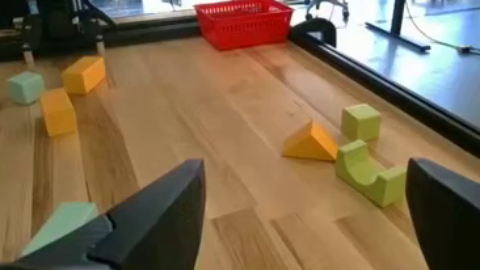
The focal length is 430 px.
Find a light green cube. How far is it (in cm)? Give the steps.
Position in the image: (360, 115)
Endpoints: (341, 121), (379, 121)
Size in pixels = 379 - 341 = 38 px
True size ≈ 4.0 cm
Depth = focal length × true size / size in pixels = 430 × 4.0 / 38 = 45.3 cm
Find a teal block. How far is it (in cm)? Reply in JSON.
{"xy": [28, 88], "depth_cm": 52.4}
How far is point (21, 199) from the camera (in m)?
0.366
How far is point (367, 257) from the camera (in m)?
0.318
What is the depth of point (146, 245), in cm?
6.8
